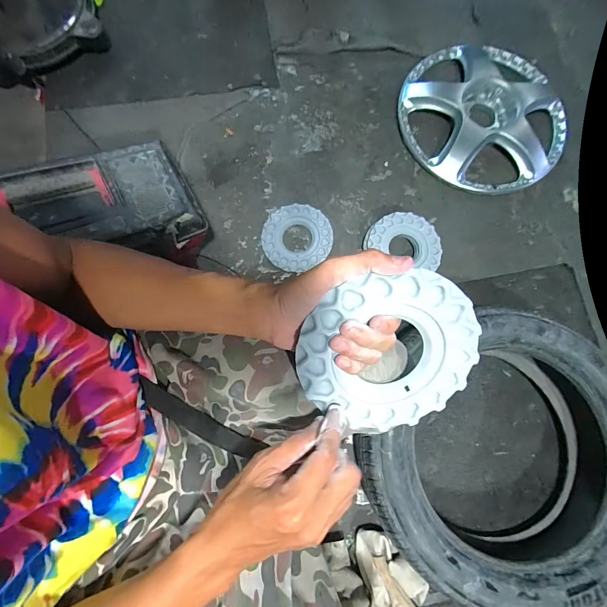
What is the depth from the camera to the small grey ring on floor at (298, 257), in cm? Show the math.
Opposite edges: (260, 238), (333, 238)
Actual size parallel to the image plane ≈ 17.5 cm
Size in the image = 333 - 260 = 73 px
Focal length ≈ 330 px
Depth = focal length * actual size / size in the image = 330 * 17.5 / 73 = 79.1 cm
